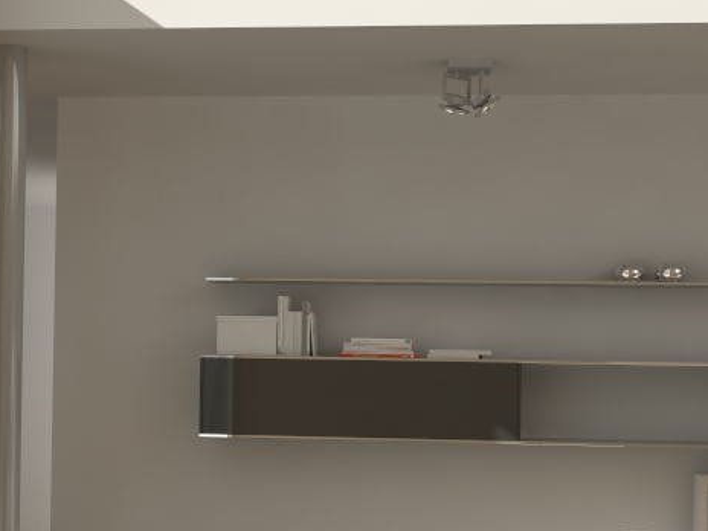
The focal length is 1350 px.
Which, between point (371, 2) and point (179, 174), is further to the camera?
point (179, 174)

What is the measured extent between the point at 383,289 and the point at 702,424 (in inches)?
52.5

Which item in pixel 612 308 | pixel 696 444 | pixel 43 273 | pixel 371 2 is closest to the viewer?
pixel 371 2

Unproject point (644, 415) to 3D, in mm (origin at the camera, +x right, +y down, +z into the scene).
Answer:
(1122, 585, 5312)

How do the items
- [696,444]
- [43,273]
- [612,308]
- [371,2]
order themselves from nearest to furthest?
[371,2]
[696,444]
[612,308]
[43,273]

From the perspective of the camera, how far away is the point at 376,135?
17.8 feet

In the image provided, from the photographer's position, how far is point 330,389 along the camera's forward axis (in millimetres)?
5064

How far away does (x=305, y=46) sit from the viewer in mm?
4623

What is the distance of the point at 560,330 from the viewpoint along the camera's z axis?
17.5 feet

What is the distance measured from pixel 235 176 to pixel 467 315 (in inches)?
42.4

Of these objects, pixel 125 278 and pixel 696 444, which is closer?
pixel 696 444

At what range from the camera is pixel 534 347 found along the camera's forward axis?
210 inches

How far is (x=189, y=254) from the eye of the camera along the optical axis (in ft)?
17.8

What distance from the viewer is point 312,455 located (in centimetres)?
534

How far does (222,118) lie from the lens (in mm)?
5459

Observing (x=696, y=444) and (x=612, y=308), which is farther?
(x=612, y=308)

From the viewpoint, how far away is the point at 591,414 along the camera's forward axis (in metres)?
5.32

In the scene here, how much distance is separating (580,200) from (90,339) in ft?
6.62

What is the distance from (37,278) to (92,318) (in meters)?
4.02

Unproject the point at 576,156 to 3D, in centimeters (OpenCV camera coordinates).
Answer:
(86, -42, 540)

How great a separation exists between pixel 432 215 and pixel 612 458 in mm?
1176

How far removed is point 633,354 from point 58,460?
7.61 ft

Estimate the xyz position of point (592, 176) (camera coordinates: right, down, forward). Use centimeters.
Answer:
(92, -34, 539)
